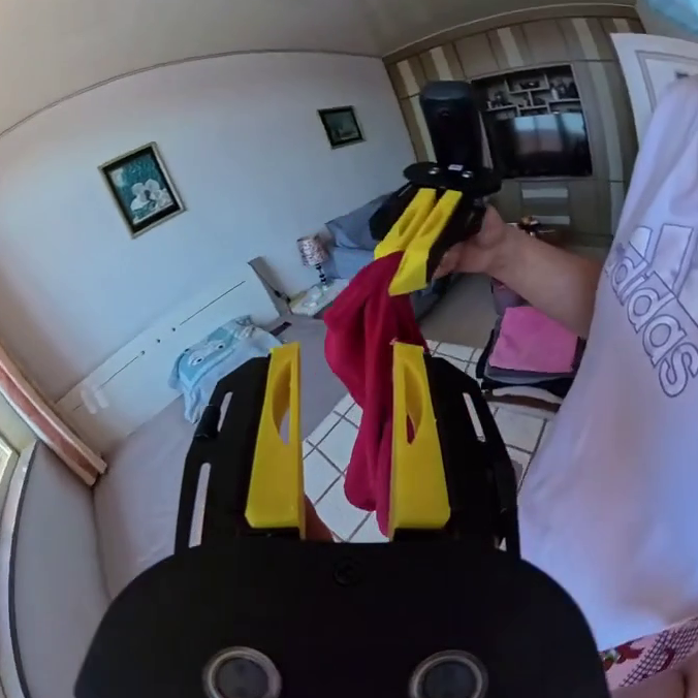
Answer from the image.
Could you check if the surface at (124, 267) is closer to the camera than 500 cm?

Yes.

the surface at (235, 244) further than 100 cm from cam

Yes.

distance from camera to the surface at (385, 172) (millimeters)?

Around 4193 mm.

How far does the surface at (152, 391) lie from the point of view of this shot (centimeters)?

Around 235.2 cm.

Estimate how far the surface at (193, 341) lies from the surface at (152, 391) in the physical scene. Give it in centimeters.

Around 64.0 cm.

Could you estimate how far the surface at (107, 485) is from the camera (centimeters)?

Around 172.5 cm.

